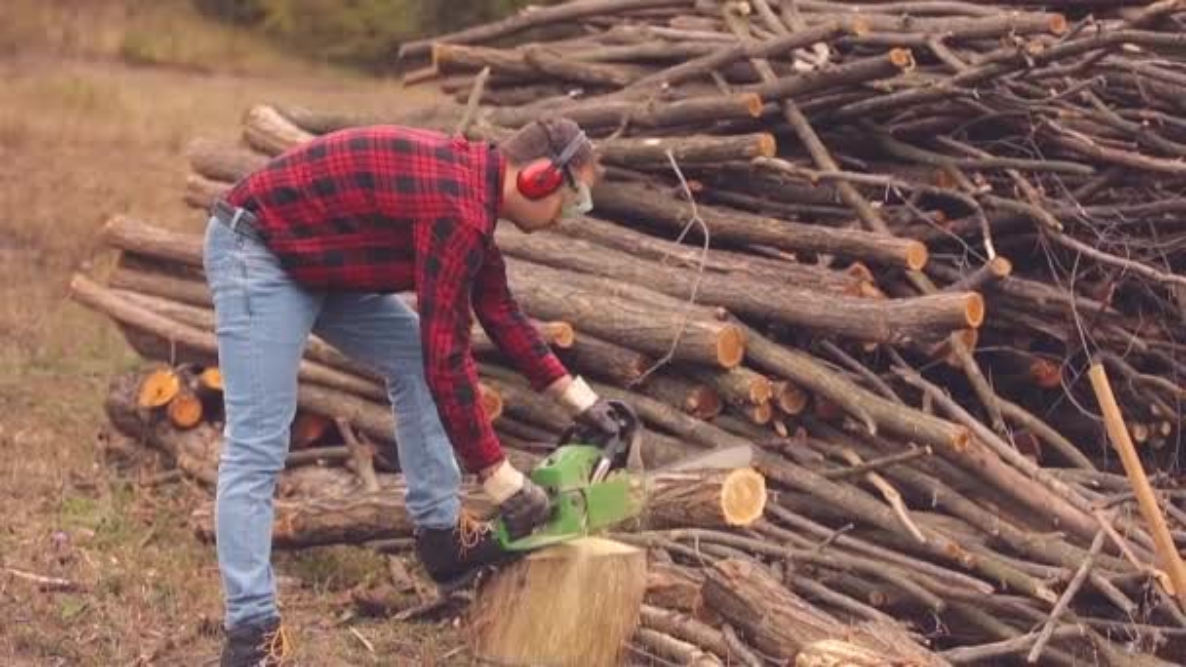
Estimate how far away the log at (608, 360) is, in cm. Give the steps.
Edge pixels: (555, 347), (642, 375)
Actual size: about 36.6 cm
Size in the image = sqrt((642 - 555)^2 + (375 - 347)^2) = 91 px
Focal length: about 1590 px
Depth = focal length * actual size / size in the image = 1590 * 36.6 / 91 = 639.5 cm
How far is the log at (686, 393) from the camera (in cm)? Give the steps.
Edge pixels: (643, 382), (721, 410)
Actual size: about 33.0 cm
Size in the image = sqrt((721 - 643)^2 + (410 - 382)^2) = 83 px
Depth = focal length * actual size / size in the image = 1590 * 33.0 / 83 = 632.2 cm
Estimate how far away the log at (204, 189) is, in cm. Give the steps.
Edge pixels: (187, 176), (229, 188)
Actual size: about 24.9 cm
Size in the image = sqrt((229 - 187)^2 + (188 - 176)^2) = 44 px
Depth = focal length * actual size / size in the image = 1590 * 24.9 / 44 = 899.8 cm
